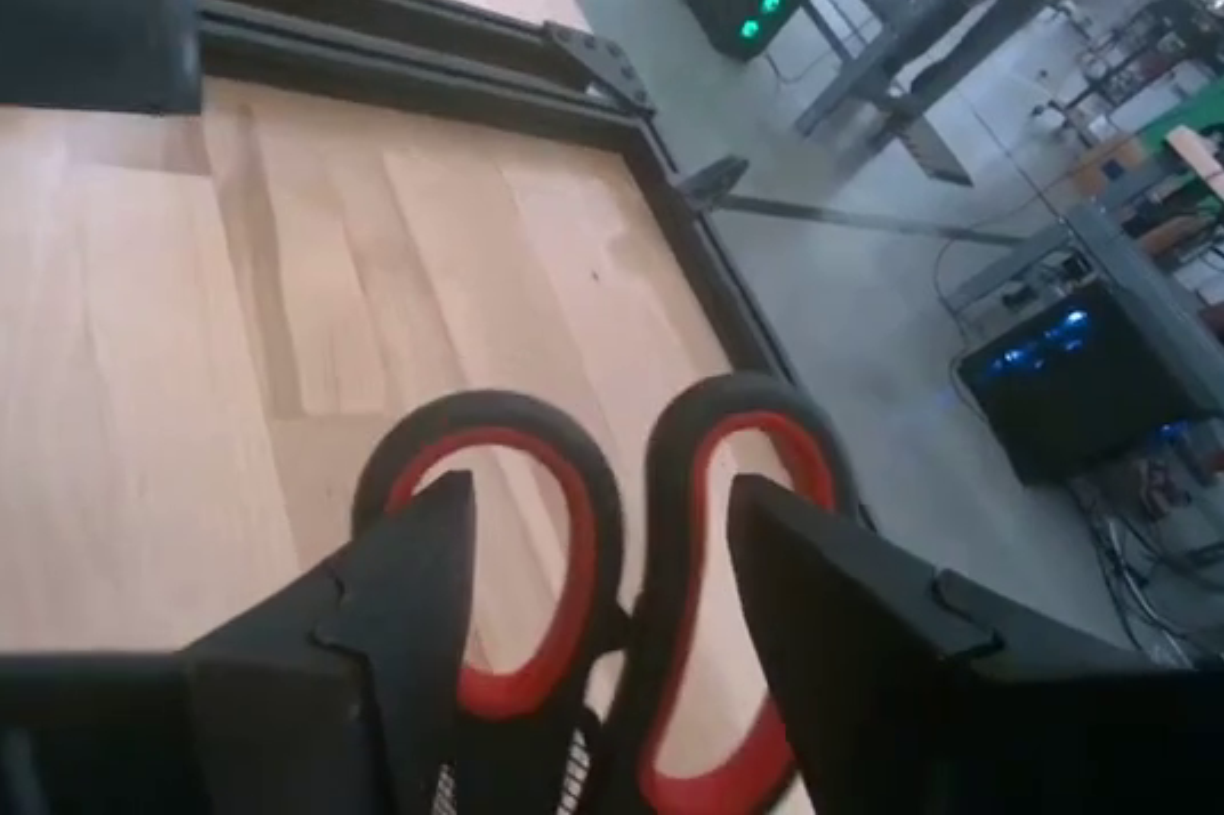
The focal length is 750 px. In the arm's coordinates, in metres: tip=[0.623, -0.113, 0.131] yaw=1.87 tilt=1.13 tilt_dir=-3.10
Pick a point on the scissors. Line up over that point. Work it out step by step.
Scissors: pixel (542, 759)
Spot straight below the gripper: (599, 528)
Offset right in the image ~ 0.000 m
Offset up in the image ~ -0.027 m
Image right, in the arm's axes = (cos(yaw), sin(yaw)) = (cos(1.87), sin(1.87)) = (-0.295, 0.956)
Image up, in the arm's axes = (-sin(yaw), cos(yaw)) = (-0.956, -0.295)
Move = offset right * image right + offset up * image up = 0.000 * (-0.295, 0.956) + (-0.027) * (-0.956, -0.295) = (0.026, 0.008) m
New position = tip + move = (0.623, -0.113) + (0.026, 0.008) = (0.649, -0.105) m
Length of the move = sqrt(0.026**2 + 0.008**2) = 0.027 m
Lined up to begin with (within 0.02 m)? 0.027 >= 0.02, so no
